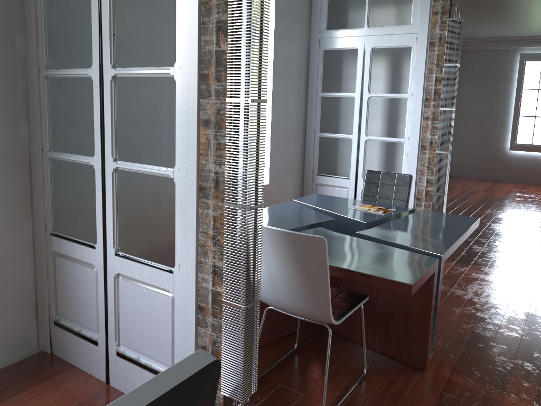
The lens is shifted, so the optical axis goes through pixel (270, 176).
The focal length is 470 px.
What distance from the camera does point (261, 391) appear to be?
2.43 meters

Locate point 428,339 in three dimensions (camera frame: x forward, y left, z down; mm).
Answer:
(2623, -887, 909)

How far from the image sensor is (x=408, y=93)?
4502 millimetres

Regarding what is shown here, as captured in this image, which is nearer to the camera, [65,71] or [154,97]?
[154,97]

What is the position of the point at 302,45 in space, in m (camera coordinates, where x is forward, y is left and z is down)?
(4.92, -0.34, -1.38)

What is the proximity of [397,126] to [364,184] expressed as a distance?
1071 mm

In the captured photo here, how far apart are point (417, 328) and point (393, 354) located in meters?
0.25

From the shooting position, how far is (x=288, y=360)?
2.73m

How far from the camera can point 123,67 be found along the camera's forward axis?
2.13 m

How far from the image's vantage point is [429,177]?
176 inches

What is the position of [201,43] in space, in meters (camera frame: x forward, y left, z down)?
(1.81, 0.27, -0.52)

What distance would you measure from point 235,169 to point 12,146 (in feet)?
4.88

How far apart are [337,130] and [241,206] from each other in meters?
3.75

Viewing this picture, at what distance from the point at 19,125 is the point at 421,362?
260 centimetres

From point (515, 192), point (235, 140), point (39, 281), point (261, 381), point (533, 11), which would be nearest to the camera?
point (235, 140)

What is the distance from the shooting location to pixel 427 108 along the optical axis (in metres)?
4.41

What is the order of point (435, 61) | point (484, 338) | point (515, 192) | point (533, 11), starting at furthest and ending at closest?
point (515, 192), point (533, 11), point (435, 61), point (484, 338)

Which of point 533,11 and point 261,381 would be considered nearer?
point 261,381

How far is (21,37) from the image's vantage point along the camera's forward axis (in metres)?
2.51

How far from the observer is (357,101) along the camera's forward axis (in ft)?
15.7

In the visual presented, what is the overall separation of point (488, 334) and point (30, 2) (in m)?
3.42

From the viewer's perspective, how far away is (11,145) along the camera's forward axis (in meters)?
2.53

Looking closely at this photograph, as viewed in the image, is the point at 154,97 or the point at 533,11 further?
the point at 533,11
